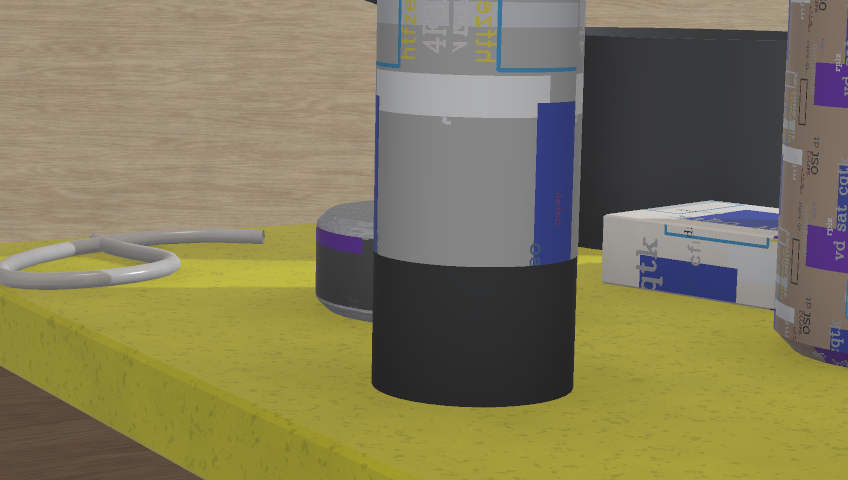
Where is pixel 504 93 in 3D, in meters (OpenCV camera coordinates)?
(0.022, -0.040, 0.504)

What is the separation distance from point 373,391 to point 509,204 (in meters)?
0.071

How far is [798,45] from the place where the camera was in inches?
22.93

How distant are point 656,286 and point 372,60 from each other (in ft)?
10.544

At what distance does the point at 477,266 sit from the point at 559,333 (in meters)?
0.034

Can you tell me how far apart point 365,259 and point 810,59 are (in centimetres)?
16.5

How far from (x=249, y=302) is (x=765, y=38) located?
0.379m

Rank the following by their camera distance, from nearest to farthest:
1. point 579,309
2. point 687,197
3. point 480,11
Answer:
point 480,11 < point 579,309 < point 687,197

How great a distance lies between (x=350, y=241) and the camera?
0.635 meters

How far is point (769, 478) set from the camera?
0.448 m

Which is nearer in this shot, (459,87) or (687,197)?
(459,87)

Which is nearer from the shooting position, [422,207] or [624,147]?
[422,207]

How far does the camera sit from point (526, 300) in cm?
51.5

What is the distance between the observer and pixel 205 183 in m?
3.937

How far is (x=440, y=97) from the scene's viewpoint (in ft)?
1.659

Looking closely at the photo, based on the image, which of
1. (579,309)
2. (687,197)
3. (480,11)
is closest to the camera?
(480,11)

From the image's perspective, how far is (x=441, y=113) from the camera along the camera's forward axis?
506 millimetres

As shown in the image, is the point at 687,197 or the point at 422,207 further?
the point at 687,197

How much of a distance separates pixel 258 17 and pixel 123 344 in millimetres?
3340

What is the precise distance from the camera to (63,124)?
154.47 inches

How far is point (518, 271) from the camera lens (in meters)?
0.513

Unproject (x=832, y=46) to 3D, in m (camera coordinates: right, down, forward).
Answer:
(0.126, -0.060, 0.566)

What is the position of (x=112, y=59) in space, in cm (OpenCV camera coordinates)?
(-66.3, -38.4, 390.2)
